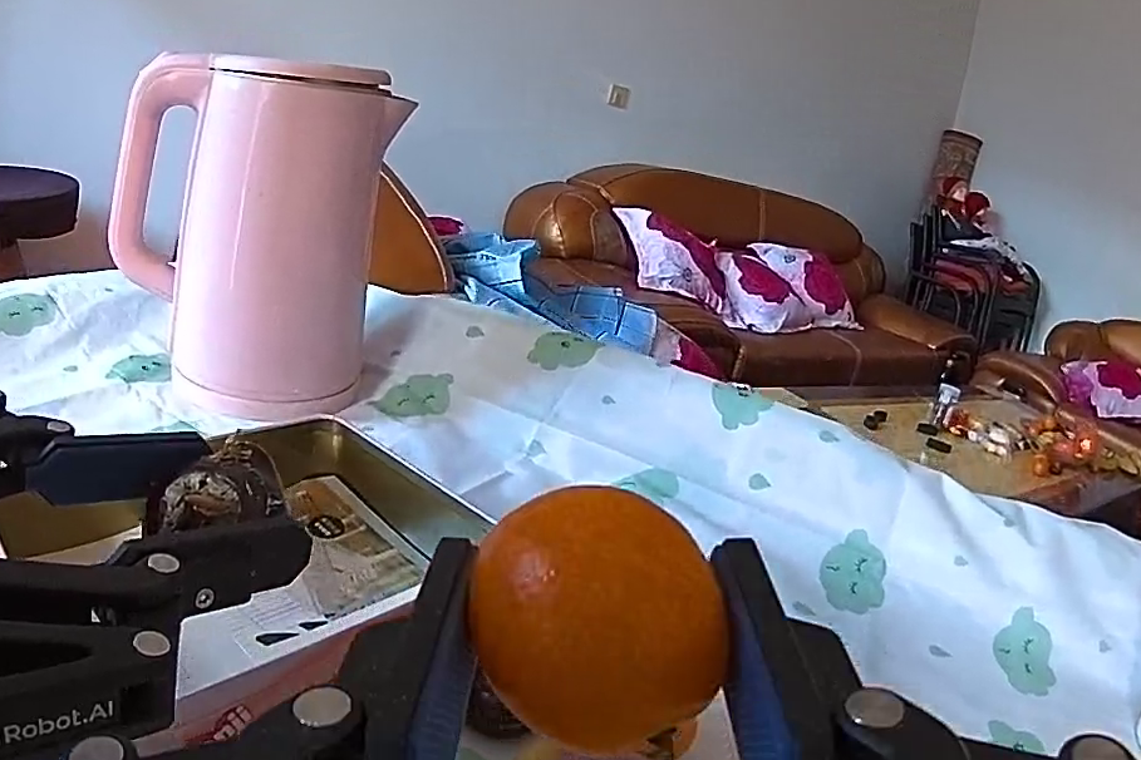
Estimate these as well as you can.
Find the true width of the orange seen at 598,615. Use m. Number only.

0.034

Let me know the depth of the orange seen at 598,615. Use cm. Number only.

9.4

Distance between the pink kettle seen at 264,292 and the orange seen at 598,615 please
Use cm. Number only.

41.5

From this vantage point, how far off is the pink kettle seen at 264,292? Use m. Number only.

0.448

